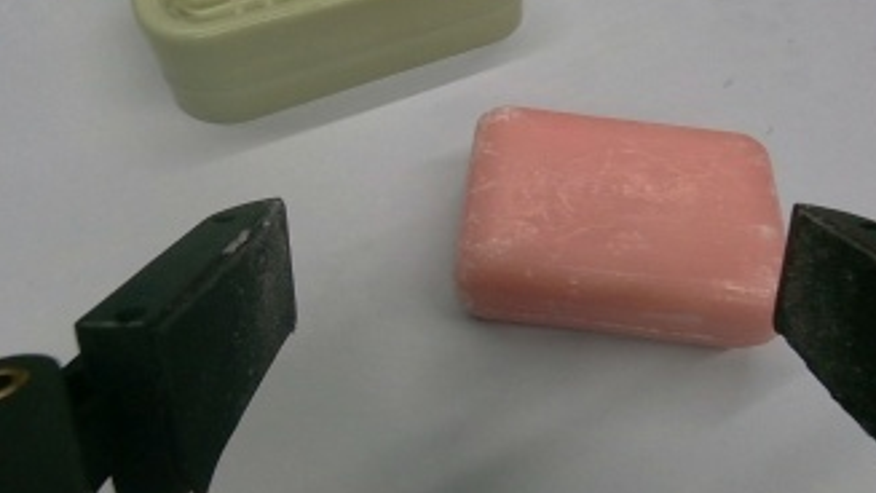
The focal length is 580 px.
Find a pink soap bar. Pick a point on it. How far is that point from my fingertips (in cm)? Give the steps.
Where the fingertips would meet: at (526, 234), depth ≈ 11.4 cm
Pink soap bar: at (620, 242), depth ≈ 12.9 cm
Ahead = object depth − fingertip depth = 12.9 − 11.4 = 1.5 cm
Right of the fingertips ≈ 2.2 cm
Down from the fingertips ≈ 0.3 cm
Straight-line distance = √(ahead² + right² + down²) = √(1.5² + 2.2² + 0.3²) = 2.7 cm
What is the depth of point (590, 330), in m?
0.150
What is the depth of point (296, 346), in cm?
14.5
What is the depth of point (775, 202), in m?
0.139
